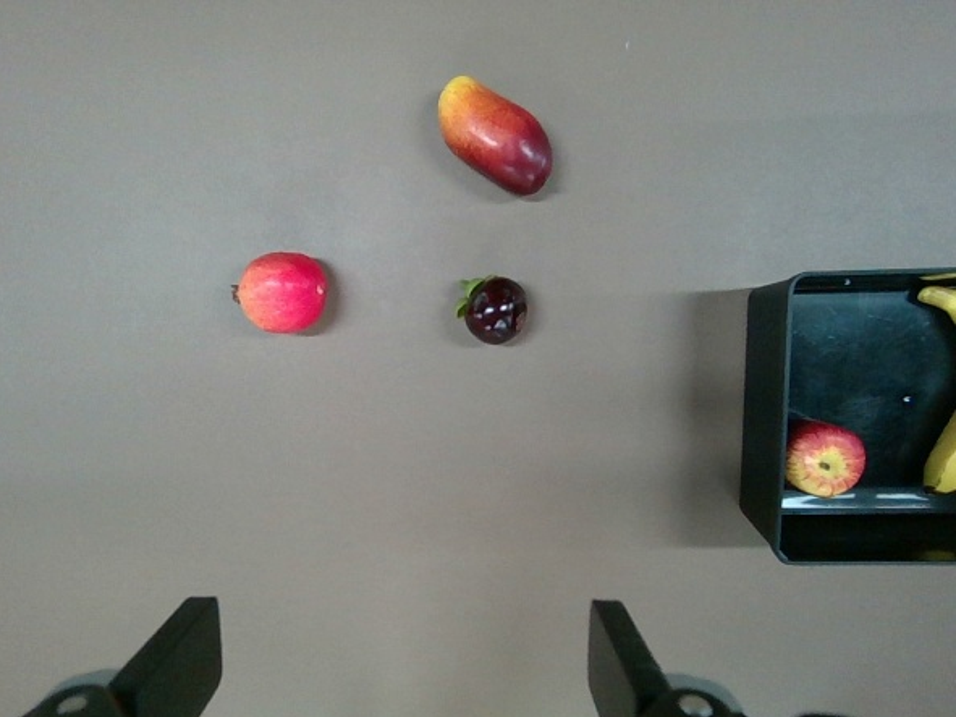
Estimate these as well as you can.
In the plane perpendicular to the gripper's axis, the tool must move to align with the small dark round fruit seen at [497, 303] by 0.058 m to the right and 0.109 m up.
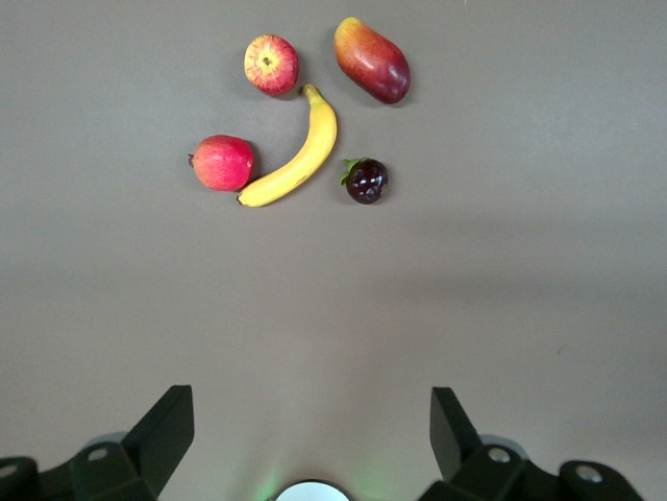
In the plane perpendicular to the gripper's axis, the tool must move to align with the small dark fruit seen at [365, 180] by 0.047 m to the right and 0.129 m up.
